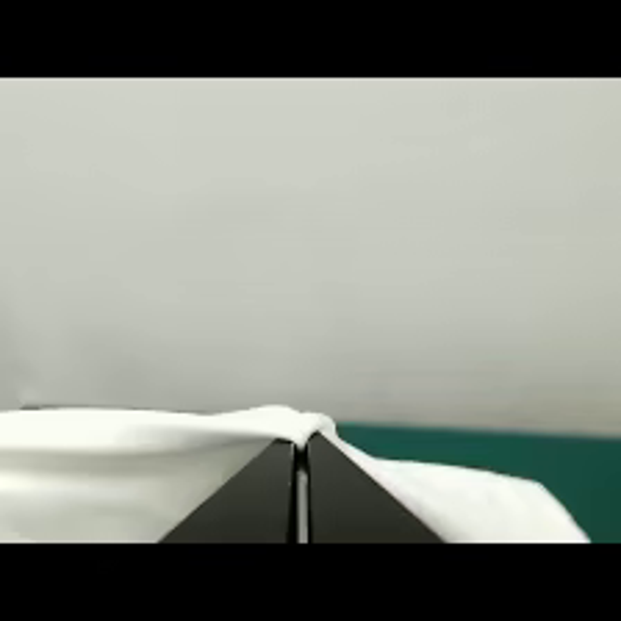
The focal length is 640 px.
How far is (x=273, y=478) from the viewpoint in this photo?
0.128 m

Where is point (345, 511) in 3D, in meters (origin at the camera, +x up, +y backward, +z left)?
(-0.030, -0.116, -0.014)

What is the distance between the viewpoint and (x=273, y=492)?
121 mm

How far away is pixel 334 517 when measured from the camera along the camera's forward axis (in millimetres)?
119

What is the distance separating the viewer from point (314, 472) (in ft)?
0.443

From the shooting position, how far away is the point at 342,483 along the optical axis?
0.417 feet

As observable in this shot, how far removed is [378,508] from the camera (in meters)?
0.115

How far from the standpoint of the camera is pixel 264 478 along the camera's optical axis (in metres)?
0.128

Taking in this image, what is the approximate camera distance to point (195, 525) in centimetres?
11.0

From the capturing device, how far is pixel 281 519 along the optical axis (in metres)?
0.110
